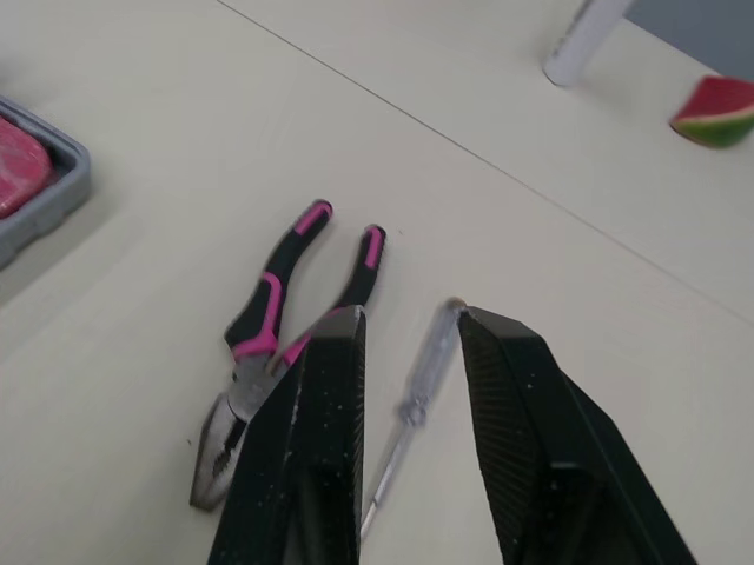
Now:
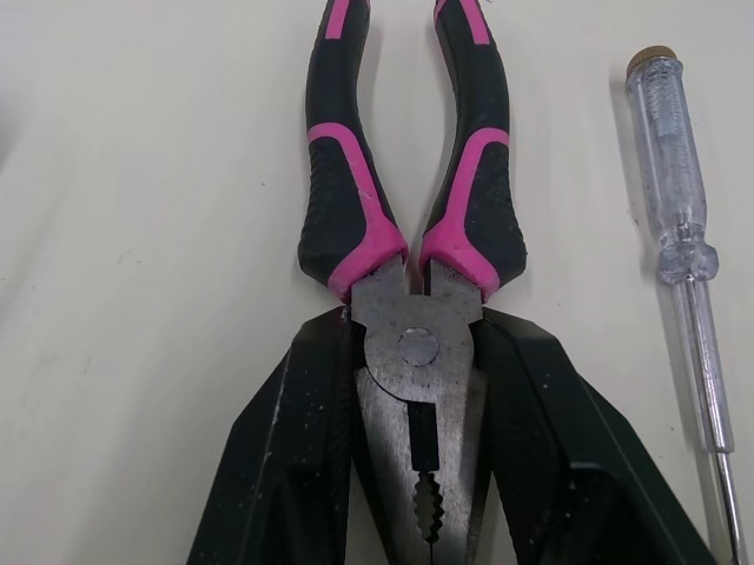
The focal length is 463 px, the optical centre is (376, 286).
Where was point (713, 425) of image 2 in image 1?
[381, 491]
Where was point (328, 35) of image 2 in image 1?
[296, 229]
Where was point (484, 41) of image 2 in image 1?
[370, 265]
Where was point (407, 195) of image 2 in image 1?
[299, 322]
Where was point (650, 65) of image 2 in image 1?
[452, 307]
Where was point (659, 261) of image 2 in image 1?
[403, 406]
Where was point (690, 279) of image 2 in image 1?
[407, 420]
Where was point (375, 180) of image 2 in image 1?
[278, 312]
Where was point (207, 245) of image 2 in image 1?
[187, 307]
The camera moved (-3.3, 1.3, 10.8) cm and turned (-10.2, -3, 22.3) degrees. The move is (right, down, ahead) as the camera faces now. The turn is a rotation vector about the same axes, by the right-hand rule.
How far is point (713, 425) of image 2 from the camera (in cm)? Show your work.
Match in image 1: (381, 491)
Lens distortion: small
With the camera's turn undone = (381, 491) rotated by (10.2, 3, -22.3) degrees = (462, 381)
Parallax in x = 462 - 713 = -251 px
Pixels from centre = 462 - 376 = 86 px
Depth = (focal length * move right - pixels from centre * move ahead) / parallax = (463 * (-3.3) - 86 * 10.8) / (-251) = (-1527.9 - 928.8) / (-251) = -2456.7 / (-251) = 9.8 cm
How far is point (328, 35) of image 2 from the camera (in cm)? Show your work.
Match in image 1: (296, 229)
Lens distortion: small
With the camera's turn undone = (296, 229) rotated by (10.2, 3, -22.3) degrees = (286, 177)
Parallax in y = 177 - 35 = 142 px
Pixels from centre = 177 - 286 = -109 px
Depth = (focal length * move down - pixels from centre * move ahead) / parallax = (463 * 1.3 - (-109) * 10.8) / 142 = (601.9 - (-1177.2)) / 142 = 1779.1 / 142 = 12.5 cm
